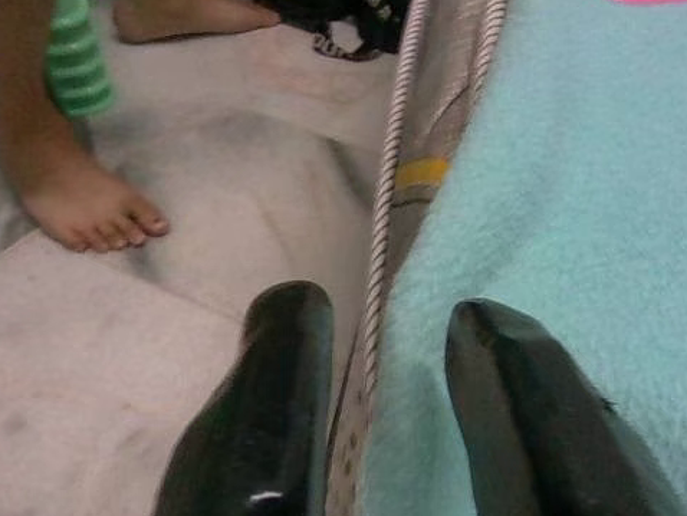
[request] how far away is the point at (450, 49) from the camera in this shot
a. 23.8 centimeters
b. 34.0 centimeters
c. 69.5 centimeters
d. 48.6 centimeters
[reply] a
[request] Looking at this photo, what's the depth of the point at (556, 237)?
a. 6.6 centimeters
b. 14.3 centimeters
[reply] b
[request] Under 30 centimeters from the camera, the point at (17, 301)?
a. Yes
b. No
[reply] b
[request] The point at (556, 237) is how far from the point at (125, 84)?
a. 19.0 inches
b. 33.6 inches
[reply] b
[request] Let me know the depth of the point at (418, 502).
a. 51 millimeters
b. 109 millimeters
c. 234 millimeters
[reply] b
